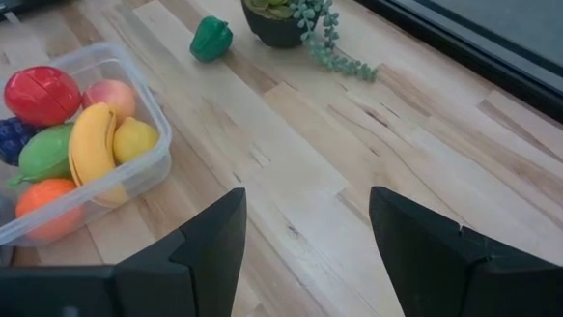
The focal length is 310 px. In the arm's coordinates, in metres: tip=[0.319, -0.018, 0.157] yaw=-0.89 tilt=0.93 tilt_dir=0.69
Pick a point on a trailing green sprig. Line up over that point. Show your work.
Trailing green sprig: pixel (309, 7)
Where the gripper would land: (295, 283)
Error right in the picture ≈ 0.023 m
Error up in the picture ≈ 0.288 m
Picture right, in the arm's axes = (cos(yaw), sin(yaw)) = (cos(-0.89), sin(-0.89)) = (0.629, -0.777)
Picture up, in the arm's axes = (-sin(yaw), cos(yaw)) = (0.777, 0.629)
Move = error right × picture right + error up × picture up = 0.023 × (0.629, -0.777) + 0.288 × (0.777, 0.629) = (0.238, 0.163) m
Target = tip + move = (0.319, -0.018) + (0.238, 0.163) = (0.557, 0.145) m
Length of the move = √(0.238² + 0.163²) = 0.288 m
Lined up before moving (within 0.02 m)? 0.288 ≥ 0.02, so no
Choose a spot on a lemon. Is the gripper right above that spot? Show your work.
Lemon: pixel (135, 138)
Where the gripper would land: (295, 283)
Error right in the picture ≈ -0.148 m
Error up in the picture ≈ 0.120 m
Picture right, in the arm's axes = (cos(yaw), sin(yaw)) = (cos(-0.89), sin(-0.89)) = (0.629, -0.777)
Picture up, in the arm's axes = (-sin(yaw), cos(yaw)) = (0.777, 0.629)
Move = error right × picture right + error up × picture up = -0.148 × (0.629, -0.777) + 0.120 × (0.777, 0.629) = (0.000, 0.190) m
Target = tip + move = (0.319, -0.018) + (0.000, 0.190) = (0.319, 0.172) m
Length of the move = √(0.000² + 0.190²) = 0.190 m
Lined up (within 0.02 m)? 0.190 ≥ 0.02, so no
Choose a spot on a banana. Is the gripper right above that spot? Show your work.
Banana: pixel (90, 151)
Where the gripper would land: (295, 283)
Error right in the picture ≈ -0.177 m
Error up in the picture ≈ 0.098 m
Picture right, in the arm's axes = (cos(yaw), sin(yaw)) = (cos(-0.89), sin(-0.89)) = (0.629, -0.777)
Picture up, in the arm's axes = (-sin(yaw), cos(yaw)) = (0.777, 0.629)
Move = error right × picture right + error up × picture up = -0.177 × (0.629, -0.777) + 0.098 × (0.777, 0.629) = (-0.035, 0.199) m
Target = tip + move = (0.319, -0.018) + (-0.035, 0.199) = (0.284, 0.181) m
Length of the move = √((-0.035)² + 0.199²) = 0.202 m
Lined up (within 0.02 m)? 0.202 ≥ 0.02, so no
